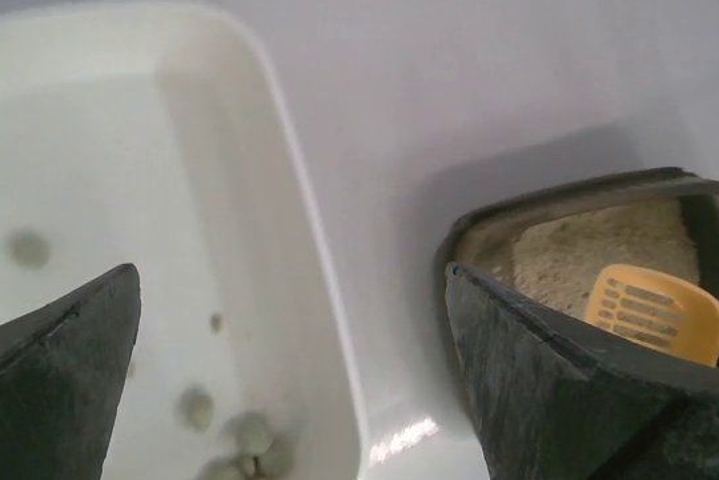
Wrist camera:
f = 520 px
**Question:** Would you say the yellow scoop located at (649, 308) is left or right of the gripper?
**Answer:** Right.

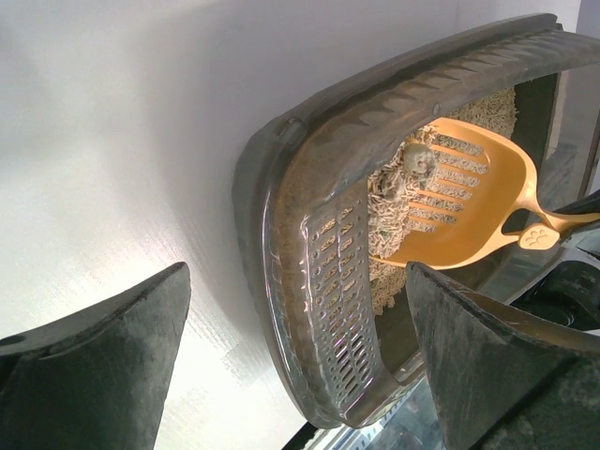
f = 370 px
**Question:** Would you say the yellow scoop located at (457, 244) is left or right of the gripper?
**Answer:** Right.

